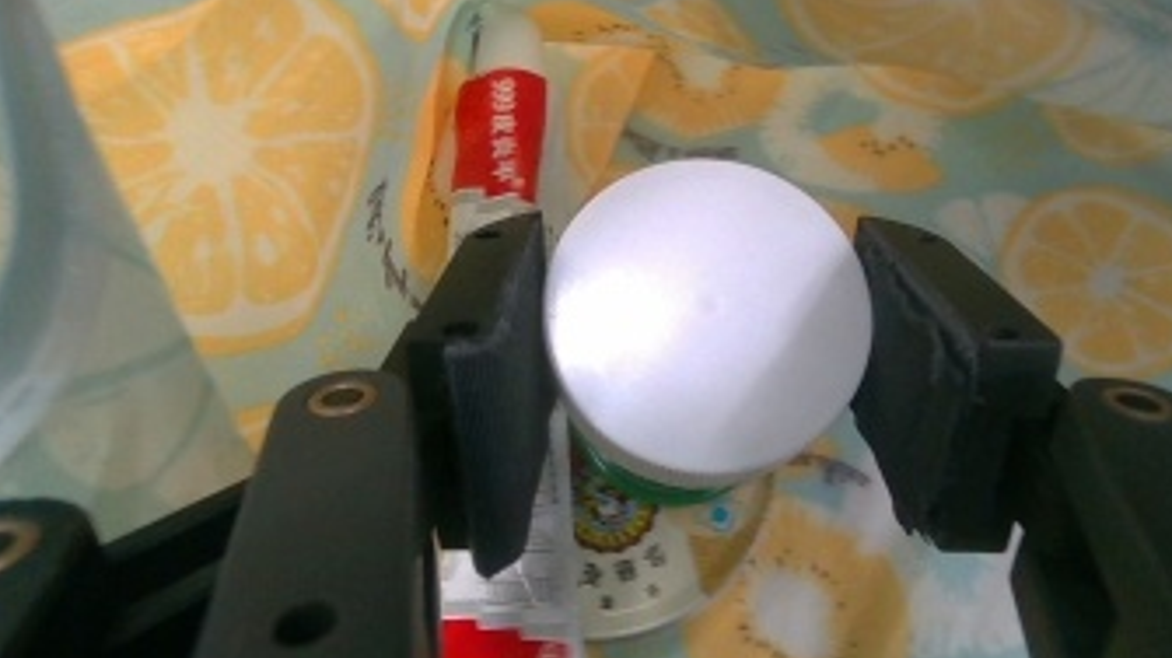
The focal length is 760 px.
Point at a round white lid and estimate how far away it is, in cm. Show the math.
Location: (704, 292)
Edge pixels: (656, 166), (758, 471)
Size in the image = sqrt((758 - 656)^2 + (471 - 166)^2) = 322 px
Real size ≈ 4.4 cm
Distance from the camera = focal length * real size / size in the image = 760 * 4.4 / 322 = 10.4 cm
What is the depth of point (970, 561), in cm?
15.7
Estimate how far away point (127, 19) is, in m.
0.198
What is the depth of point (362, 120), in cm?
19.2
